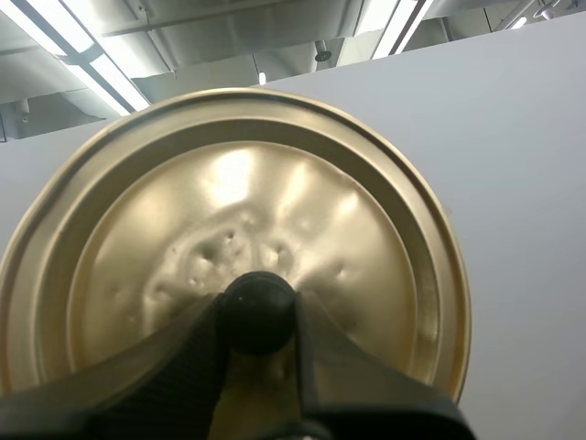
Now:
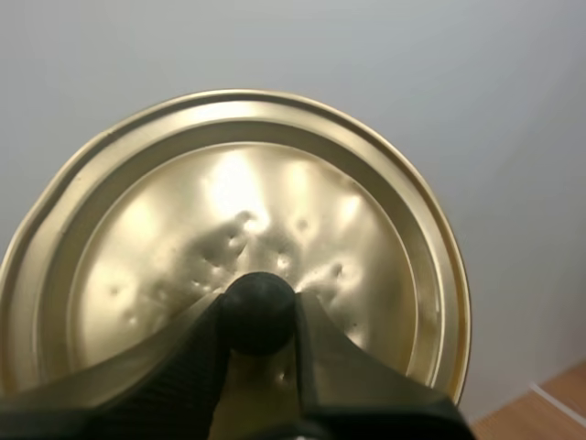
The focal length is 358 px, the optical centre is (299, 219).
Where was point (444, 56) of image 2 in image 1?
[554, 220]
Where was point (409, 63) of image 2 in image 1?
[519, 227]
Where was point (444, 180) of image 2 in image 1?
[571, 338]
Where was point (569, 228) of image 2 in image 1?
out of view
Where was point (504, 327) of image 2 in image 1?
out of view
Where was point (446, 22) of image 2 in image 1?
[553, 192]
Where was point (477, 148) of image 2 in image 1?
out of view
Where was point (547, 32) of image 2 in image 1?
out of view
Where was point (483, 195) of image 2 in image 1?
out of view
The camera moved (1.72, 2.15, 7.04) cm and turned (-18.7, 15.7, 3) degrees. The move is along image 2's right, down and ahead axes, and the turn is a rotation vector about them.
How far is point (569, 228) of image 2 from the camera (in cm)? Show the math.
Same point in image 1: out of view, so can't triangulate
Depth ≈ 54.2 cm
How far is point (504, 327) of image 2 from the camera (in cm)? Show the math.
Same point in image 1: out of view, so can't triangulate
Depth ≈ 56.1 cm
